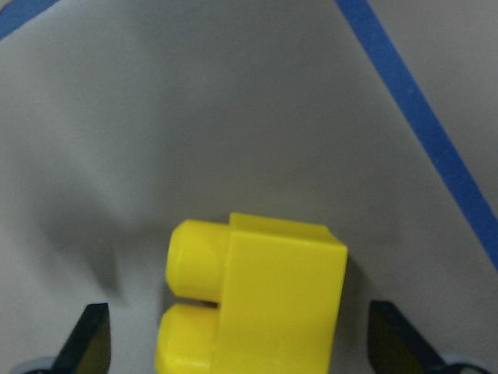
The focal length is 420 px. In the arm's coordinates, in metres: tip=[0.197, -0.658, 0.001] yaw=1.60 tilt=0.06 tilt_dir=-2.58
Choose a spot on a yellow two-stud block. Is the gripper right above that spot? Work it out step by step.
Yellow two-stud block: at (280, 293)
Spot straight below the gripper: (241, 308)
Offset right in the image ≈ 0.010 m
Offset up in the image ≈ 0.019 m
Image right, in the arm's axes = (cos(yaw), sin(yaw)) = (cos(1.60), sin(1.60)) = (-0.029, 1.000)
Image up, in the arm's axes = (-sin(yaw), cos(yaw)) = (-1.000, -0.029)
Move = offset right * image right + offset up * image up = 0.010 * (-0.029, 1.000) + 0.019 * (-1.000, -0.029) = (-0.019, 0.009) m
Target = tip + move = (0.197, -0.658) + (-0.019, 0.009) = (0.178, -0.649) m
Distance to move = sqrt((-0.019)^2 + 0.009^2) = 0.021 m
Lined up (within 0.02 m)? 0.021 >= 0.02, so no
